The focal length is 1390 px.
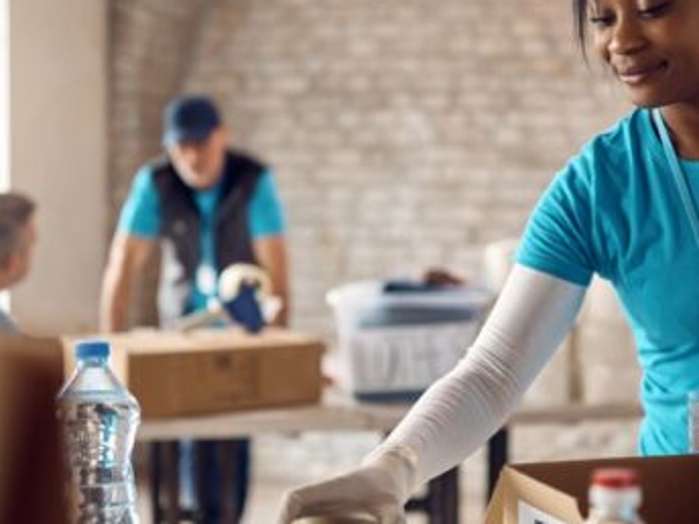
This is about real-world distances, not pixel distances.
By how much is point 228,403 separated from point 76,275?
216 centimetres

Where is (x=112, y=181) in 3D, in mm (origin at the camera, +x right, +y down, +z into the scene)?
(-926, -315, 5549)

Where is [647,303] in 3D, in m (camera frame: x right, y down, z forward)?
(0.32, 0.04, 1.48)

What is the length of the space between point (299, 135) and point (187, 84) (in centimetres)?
53

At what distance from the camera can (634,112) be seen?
1.54 m

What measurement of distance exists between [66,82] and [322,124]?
1.19 m

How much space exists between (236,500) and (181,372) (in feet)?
3.47

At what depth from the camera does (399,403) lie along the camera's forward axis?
3273mm

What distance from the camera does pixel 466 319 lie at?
3165 mm

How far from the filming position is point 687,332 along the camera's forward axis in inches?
57.9

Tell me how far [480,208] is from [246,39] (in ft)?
4.03

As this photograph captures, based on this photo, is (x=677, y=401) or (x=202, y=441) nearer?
(x=677, y=401)

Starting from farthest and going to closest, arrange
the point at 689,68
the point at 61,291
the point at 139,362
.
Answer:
1. the point at 61,291
2. the point at 139,362
3. the point at 689,68

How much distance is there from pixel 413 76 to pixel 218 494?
2385 mm

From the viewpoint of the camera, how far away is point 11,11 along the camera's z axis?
4.73 m

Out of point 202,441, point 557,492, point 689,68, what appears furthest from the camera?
point 202,441

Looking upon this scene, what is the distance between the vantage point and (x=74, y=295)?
16.9 feet

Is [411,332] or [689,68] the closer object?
[689,68]

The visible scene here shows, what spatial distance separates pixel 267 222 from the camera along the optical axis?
418cm

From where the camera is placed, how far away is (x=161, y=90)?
5.83 m

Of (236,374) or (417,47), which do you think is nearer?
(236,374)

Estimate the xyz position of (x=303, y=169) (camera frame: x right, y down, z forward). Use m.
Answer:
(-0.19, -0.39, 5.93)

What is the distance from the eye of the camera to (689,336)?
1474 mm
